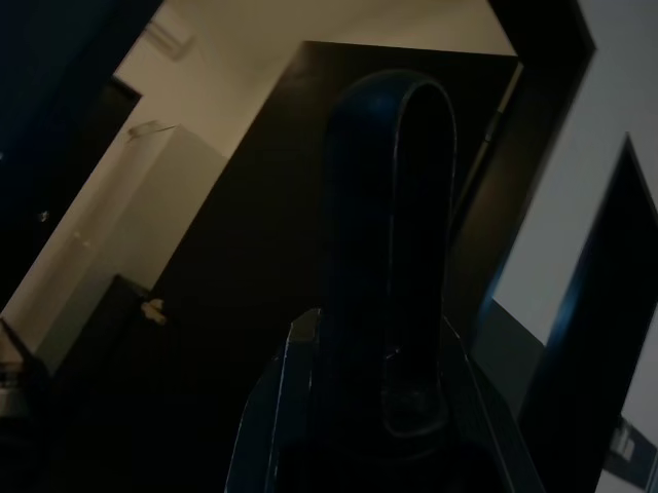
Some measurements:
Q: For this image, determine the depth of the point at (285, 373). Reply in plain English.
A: The depth is 7.4 cm.
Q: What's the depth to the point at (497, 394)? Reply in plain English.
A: It's roughly 7.1 cm from the lens.
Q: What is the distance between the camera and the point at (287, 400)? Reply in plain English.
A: The point at (287, 400) sits about 7.1 cm away.
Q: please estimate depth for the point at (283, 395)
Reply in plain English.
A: About 7.1 cm.
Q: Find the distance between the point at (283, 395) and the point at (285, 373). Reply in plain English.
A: Estimated: 0.4 cm.
